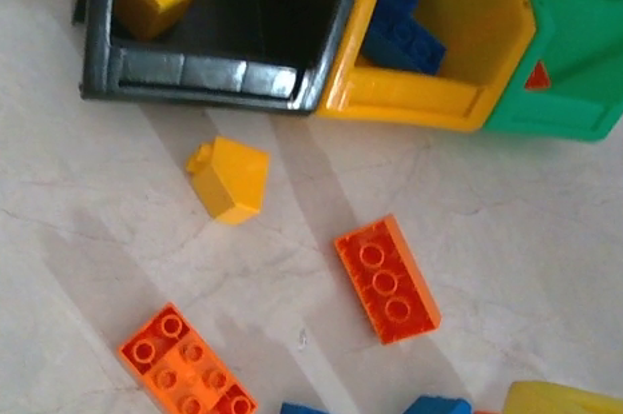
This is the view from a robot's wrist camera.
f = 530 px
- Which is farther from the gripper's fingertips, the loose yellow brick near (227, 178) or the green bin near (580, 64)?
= green bin
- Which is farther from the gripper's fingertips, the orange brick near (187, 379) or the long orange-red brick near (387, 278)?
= long orange-red brick
